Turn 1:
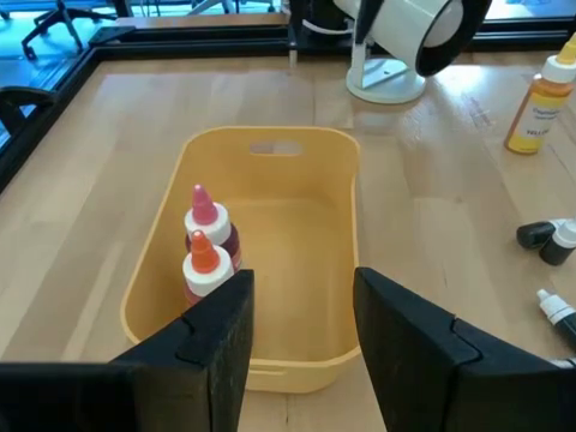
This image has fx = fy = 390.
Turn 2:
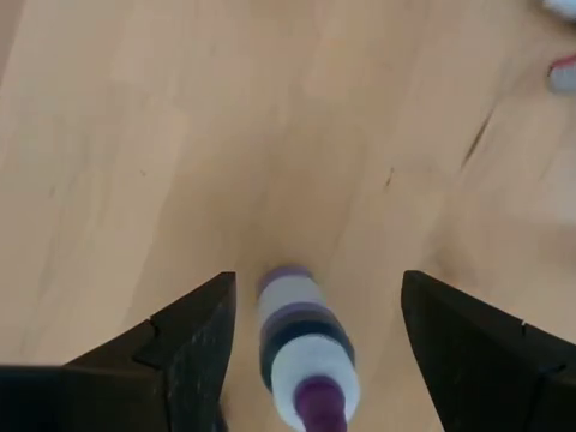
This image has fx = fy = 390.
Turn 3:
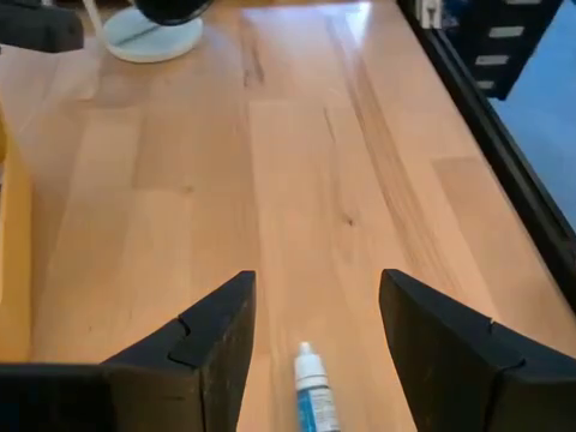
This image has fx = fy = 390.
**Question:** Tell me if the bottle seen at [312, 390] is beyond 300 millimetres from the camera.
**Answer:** no

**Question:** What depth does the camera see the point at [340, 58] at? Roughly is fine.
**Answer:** 416 millimetres

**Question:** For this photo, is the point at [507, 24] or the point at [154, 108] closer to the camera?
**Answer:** the point at [154, 108]

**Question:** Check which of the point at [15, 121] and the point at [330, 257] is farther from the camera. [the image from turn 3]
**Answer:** the point at [15, 121]

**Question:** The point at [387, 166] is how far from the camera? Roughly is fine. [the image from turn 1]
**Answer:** 426 millimetres

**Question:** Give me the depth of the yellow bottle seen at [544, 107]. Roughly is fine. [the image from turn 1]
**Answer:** 391 millimetres

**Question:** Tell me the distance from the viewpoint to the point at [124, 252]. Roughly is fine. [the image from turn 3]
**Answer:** 263 millimetres

